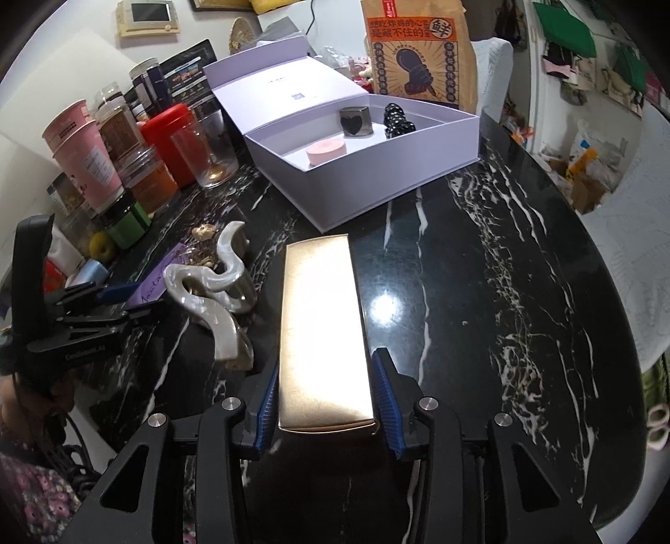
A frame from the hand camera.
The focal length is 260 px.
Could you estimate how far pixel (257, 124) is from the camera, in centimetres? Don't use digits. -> Thirty-two centimetres.
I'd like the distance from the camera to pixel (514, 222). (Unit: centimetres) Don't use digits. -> Eighteen centimetres.
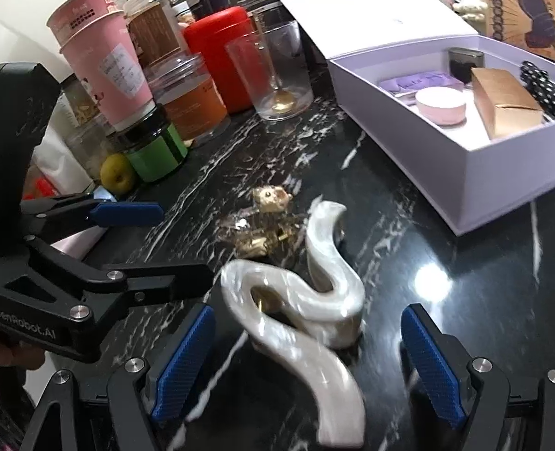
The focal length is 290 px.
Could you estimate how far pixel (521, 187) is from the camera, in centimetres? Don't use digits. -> Thirteen centimetres.
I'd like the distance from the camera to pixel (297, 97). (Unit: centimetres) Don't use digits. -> Thirty centimetres.
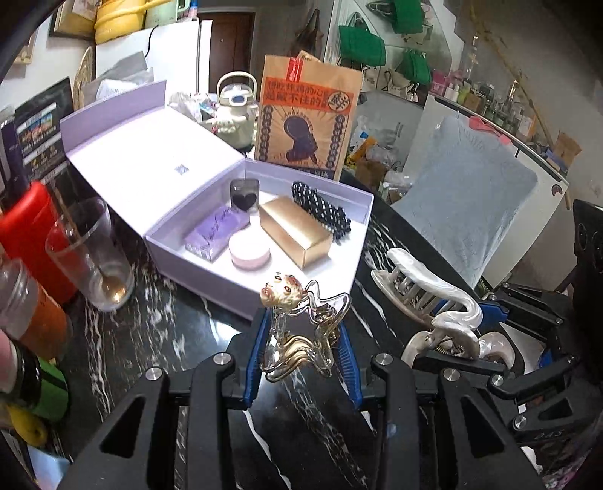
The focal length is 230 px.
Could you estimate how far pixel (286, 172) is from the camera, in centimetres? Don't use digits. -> Thirty-five centimetres.
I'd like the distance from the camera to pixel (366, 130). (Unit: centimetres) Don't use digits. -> One hundred eighty-five centimetres.
